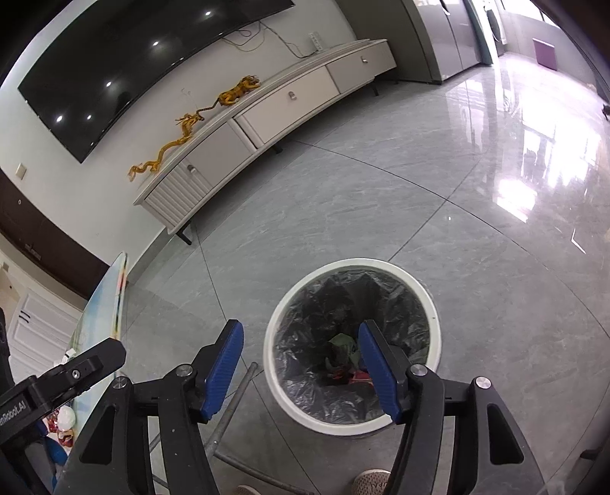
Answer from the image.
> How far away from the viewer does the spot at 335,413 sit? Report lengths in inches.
10.2 inches
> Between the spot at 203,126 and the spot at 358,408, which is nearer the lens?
the spot at 358,408
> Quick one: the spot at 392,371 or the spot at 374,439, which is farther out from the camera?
the spot at 374,439
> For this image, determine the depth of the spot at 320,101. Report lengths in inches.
42.5 inches
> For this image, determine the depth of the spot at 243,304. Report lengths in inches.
30.8 inches
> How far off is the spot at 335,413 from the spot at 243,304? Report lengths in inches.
22.9 inches
